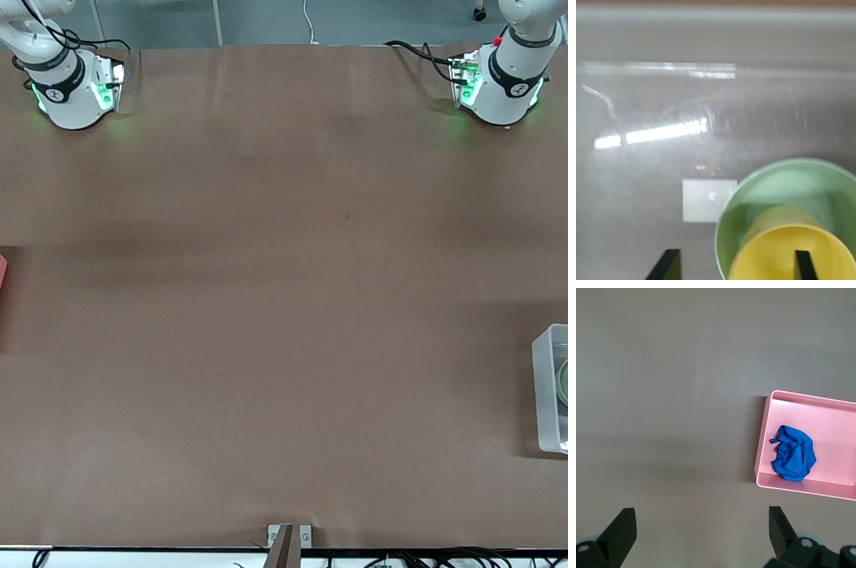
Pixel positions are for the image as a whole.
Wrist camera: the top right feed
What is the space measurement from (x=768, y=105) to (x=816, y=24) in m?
0.103

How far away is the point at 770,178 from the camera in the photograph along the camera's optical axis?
0.262 m

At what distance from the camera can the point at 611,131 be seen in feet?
0.904

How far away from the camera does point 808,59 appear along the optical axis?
0.803 ft

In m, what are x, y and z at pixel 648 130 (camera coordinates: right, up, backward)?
(-0.053, 0.007, -0.272)

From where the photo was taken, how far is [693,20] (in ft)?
0.553

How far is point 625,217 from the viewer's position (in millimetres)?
278

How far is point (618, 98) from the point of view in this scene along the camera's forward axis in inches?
10.76

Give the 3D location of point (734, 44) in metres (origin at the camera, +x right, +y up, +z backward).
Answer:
(0.012, 0.061, -0.212)

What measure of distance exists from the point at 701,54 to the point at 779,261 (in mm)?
171

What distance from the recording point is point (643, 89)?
271mm

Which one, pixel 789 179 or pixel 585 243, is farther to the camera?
pixel 585 243

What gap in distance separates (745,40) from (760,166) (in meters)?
0.105

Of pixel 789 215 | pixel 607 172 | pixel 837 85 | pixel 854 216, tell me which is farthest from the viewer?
pixel 607 172

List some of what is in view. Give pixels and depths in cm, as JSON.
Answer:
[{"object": "white square label", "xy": [705, 201], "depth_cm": 27.0}, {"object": "bowl", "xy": [821, 194], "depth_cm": 25.4}]

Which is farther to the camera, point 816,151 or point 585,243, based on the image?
point 585,243

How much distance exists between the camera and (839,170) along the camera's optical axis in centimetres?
21.9

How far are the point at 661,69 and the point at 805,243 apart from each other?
18.0cm
